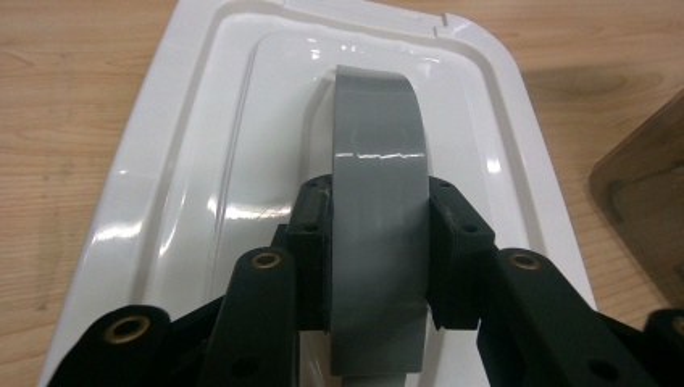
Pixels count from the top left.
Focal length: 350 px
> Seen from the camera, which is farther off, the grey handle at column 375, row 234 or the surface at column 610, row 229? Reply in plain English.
The surface at column 610, row 229 sits farther back.
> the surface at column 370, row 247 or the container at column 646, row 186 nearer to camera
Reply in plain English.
That's the surface at column 370, row 247.
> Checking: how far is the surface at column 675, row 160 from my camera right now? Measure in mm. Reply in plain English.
The depth is 185mm.
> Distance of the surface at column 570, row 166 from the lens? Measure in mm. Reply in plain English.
About 230mm.
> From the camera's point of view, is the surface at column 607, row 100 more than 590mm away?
no
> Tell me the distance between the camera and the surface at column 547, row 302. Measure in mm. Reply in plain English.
Roughly 60mm from the viewpoint.
